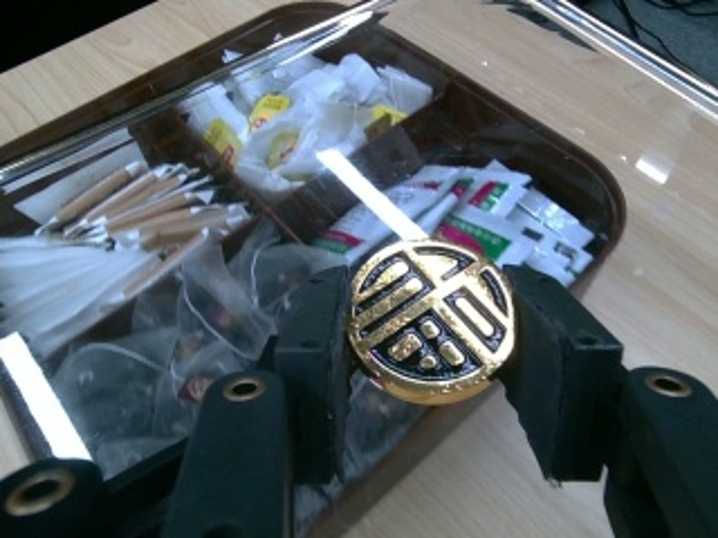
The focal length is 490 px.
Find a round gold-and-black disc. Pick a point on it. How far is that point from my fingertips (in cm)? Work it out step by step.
Where the fingertips would meet: at (421, 297), depth ≈ 11.2 cm
Round gold-and-black disc: at (431, 326), depth ≈ 8.5 cm
Forward = object depth − fingertip depth = 8.5 − 11.2 = -2.7 cm
Right of the fingertips ≈ 0.0 cm
Down from the fingertips ≈ 0.3 cm
Distance = √(forward² + right² + down²) = √((-2.7)² + 0.0² + 0.3²) = 2.7 cm
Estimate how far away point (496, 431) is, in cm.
22.6
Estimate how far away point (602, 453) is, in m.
0.074
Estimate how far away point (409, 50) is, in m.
0.284
